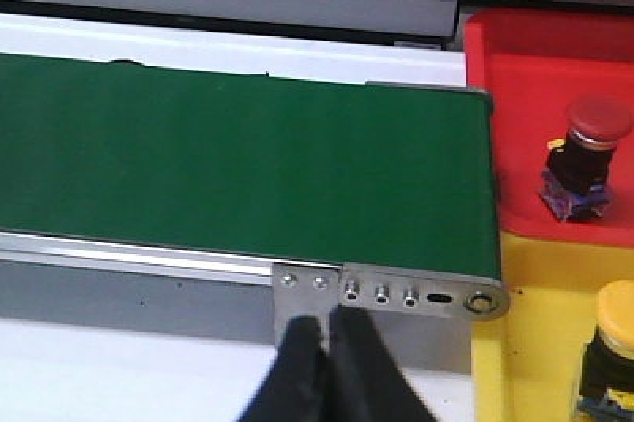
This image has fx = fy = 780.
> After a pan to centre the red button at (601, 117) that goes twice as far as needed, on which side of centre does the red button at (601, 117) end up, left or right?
left
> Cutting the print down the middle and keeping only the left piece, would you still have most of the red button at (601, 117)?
no
